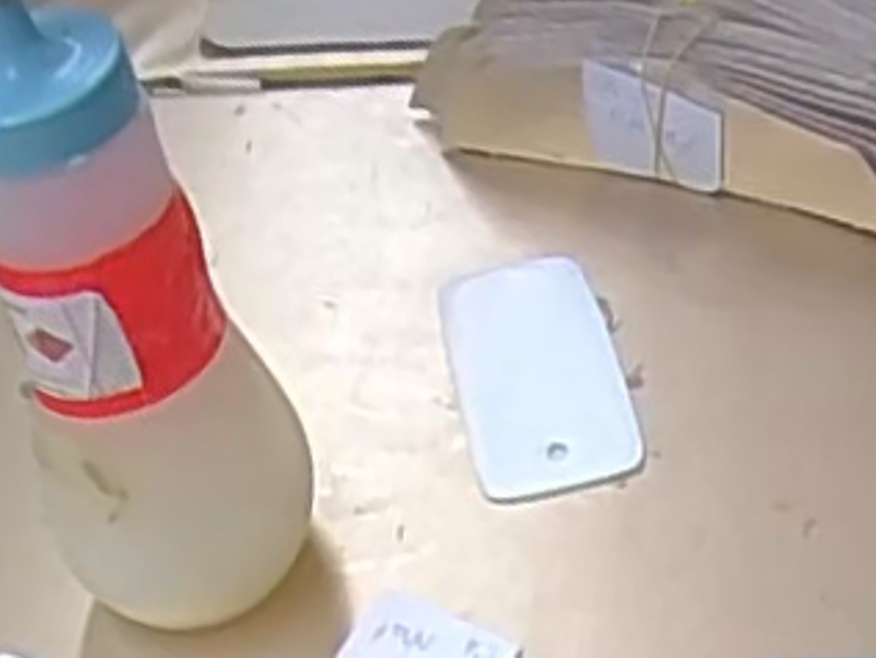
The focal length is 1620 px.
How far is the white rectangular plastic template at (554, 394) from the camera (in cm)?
51.8
